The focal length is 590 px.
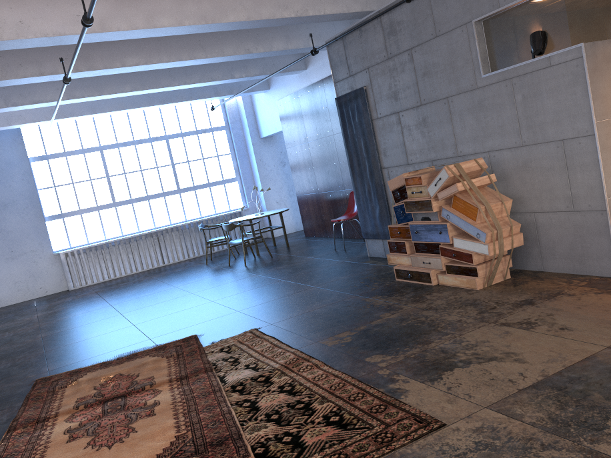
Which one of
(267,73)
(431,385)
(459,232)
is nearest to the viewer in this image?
(431,385)

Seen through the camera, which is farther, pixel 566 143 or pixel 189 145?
pixel 189 145

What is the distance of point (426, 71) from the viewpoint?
277 inches

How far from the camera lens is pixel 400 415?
3512 millimetres

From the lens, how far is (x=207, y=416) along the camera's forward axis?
13.6 feet

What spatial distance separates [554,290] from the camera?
17.7 feet

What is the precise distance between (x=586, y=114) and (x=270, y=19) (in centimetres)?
400

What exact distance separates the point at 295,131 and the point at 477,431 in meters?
10.3

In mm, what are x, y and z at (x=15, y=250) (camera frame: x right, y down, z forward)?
(-6188, 457, 12846)

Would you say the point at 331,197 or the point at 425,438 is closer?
the point at 425,438

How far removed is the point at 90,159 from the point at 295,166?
4675 mm

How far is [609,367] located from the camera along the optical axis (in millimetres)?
3575

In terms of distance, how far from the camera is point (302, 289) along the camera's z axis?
786cm

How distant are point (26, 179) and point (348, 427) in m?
11.5

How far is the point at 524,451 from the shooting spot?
2.87 metres

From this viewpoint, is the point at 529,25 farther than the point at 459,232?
No

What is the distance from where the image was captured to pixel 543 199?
5908mm

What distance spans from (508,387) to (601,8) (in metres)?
3.93

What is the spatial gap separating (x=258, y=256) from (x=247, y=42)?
449cm

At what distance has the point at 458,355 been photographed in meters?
4.31

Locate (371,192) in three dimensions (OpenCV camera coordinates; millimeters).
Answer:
(980, -542, 8694)

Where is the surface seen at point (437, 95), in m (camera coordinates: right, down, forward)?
(1.56, -1.58, 6.97)

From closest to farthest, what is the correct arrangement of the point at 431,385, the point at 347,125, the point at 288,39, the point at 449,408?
the point at 449,408 → the point at 431,385 → the point at 347,125 → the point at 288,39
